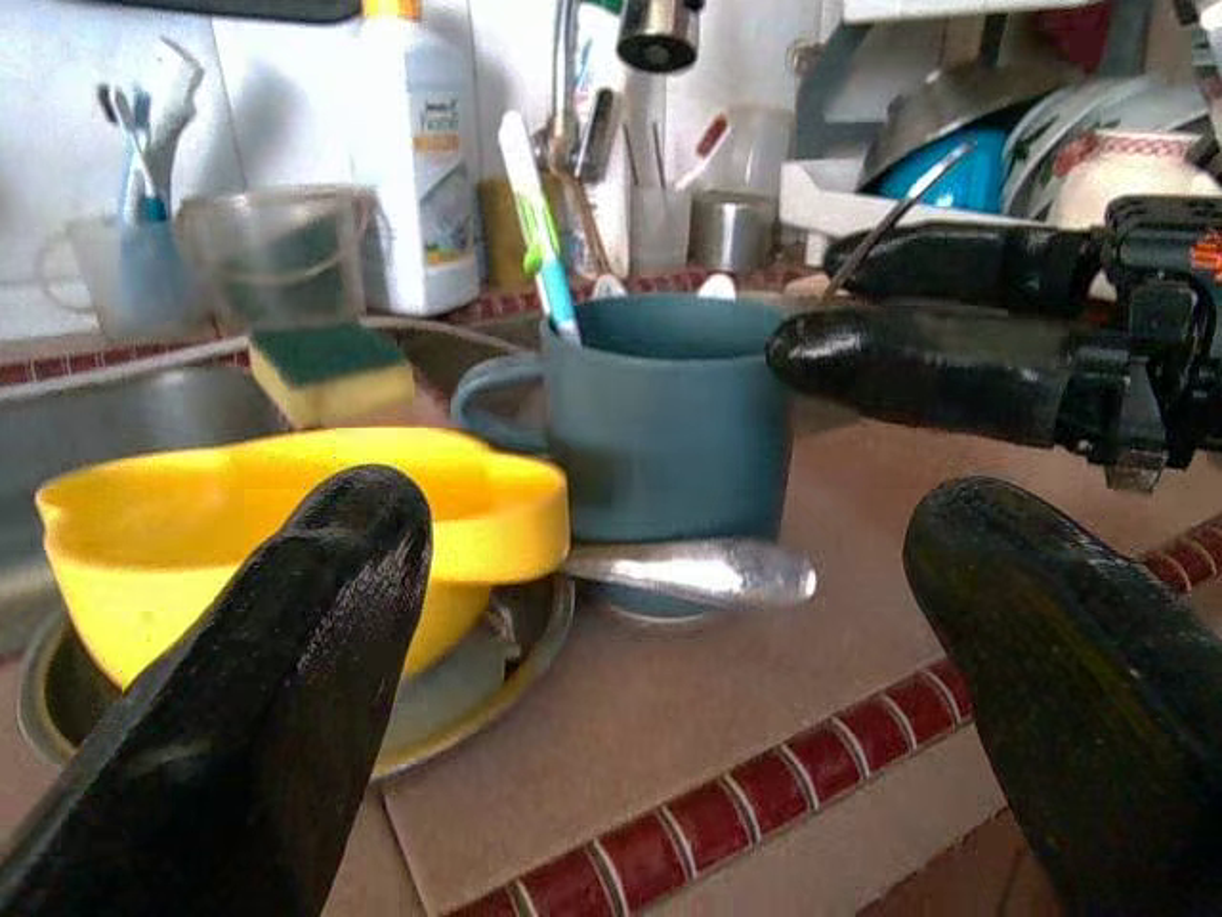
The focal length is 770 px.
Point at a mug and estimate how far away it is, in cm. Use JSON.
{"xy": [669, 430], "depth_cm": 21.7}
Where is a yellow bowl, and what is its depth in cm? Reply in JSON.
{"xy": [155, 530], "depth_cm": 22.8}
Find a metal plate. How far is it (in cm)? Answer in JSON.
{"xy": [65, 692], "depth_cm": 19.4}
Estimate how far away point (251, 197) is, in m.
0.493
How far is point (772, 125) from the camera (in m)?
0.740
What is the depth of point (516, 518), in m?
0.172
